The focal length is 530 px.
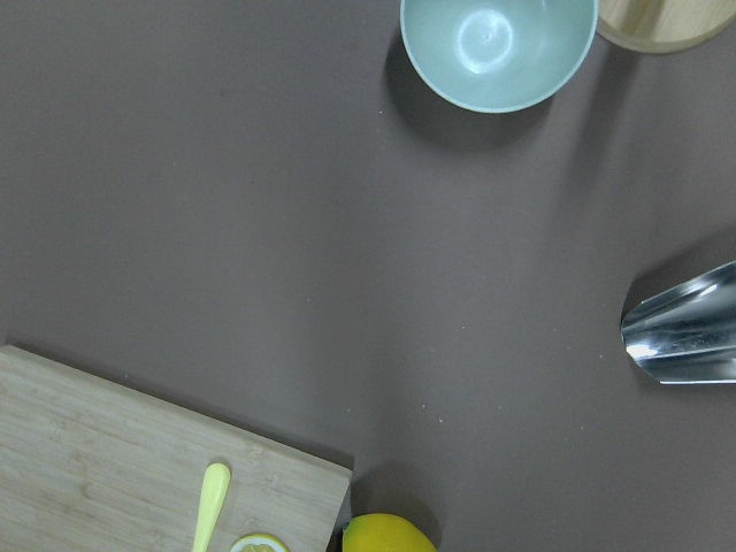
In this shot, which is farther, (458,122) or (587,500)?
(587,500)

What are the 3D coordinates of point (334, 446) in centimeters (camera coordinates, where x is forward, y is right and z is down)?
(46.4, -3.1, 15.1)

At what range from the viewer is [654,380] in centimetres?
44.1

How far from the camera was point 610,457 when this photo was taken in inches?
17.74

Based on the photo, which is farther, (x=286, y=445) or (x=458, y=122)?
(x=286, y=445)

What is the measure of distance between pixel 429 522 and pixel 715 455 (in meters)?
0.25

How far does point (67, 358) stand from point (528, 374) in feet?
1.32

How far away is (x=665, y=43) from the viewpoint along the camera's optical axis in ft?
1.33

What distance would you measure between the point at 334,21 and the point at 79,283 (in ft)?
1.02

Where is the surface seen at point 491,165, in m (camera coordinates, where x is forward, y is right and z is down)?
(0.429, 0.099, -0.088)

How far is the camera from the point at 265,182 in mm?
443

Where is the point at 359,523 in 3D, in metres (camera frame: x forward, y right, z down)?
(0.435, -0.008, 0.204)

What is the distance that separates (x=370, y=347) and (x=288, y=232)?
0.12 metres

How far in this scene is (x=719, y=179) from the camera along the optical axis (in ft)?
1.38

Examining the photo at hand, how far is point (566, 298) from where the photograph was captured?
1.436ft

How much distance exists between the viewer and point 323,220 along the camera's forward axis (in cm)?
44.3

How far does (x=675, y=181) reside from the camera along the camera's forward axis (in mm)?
422

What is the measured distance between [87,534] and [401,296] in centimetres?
35.3

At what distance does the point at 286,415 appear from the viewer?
0.46 m

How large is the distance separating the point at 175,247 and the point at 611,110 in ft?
1.23
